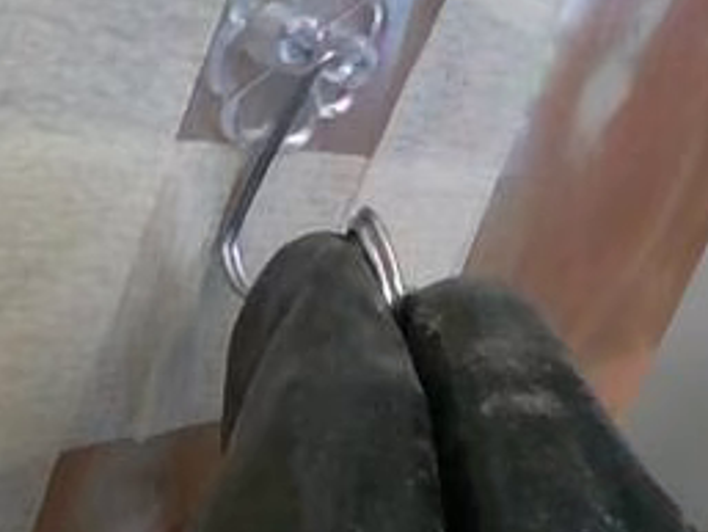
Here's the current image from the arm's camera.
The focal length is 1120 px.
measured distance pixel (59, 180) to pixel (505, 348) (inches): 1.6
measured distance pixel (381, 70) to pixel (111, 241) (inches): 1.6
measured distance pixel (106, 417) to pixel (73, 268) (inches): 0.8
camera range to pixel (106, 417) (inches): 4.6
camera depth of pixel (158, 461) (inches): 5.0
